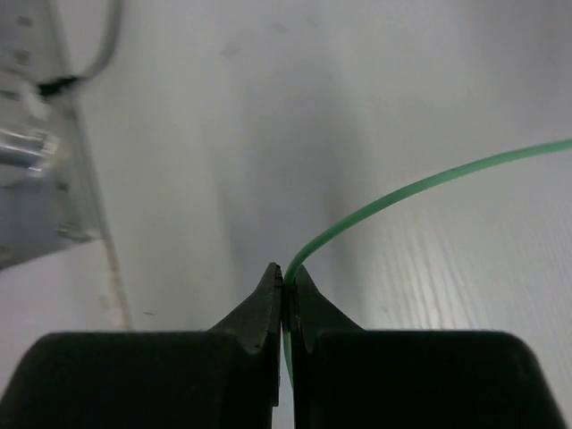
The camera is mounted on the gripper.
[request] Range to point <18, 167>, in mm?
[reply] It's about 223 millimeters away.
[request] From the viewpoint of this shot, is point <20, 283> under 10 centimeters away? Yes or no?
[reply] no
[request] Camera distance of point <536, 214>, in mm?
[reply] Somewhere near 183 millimeters.
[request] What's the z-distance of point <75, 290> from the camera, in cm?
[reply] Estimated at 23.0 centimeters.
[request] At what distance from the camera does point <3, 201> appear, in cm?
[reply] 23.3 centimeters from the camera.
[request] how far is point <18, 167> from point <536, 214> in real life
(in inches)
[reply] roughly 12.2 inches
